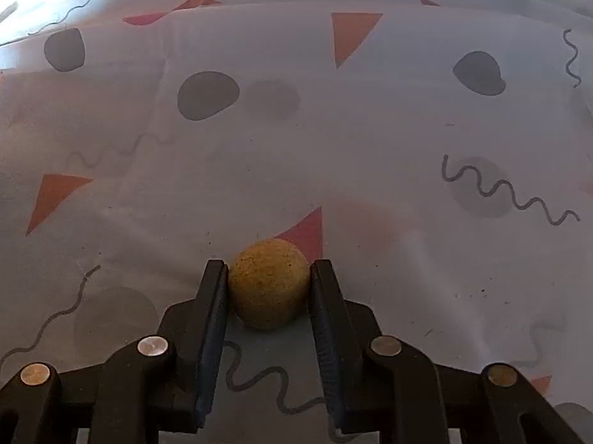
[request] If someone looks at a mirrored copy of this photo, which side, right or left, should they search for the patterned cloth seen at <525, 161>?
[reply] left
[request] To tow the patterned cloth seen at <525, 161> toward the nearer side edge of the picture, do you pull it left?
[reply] no
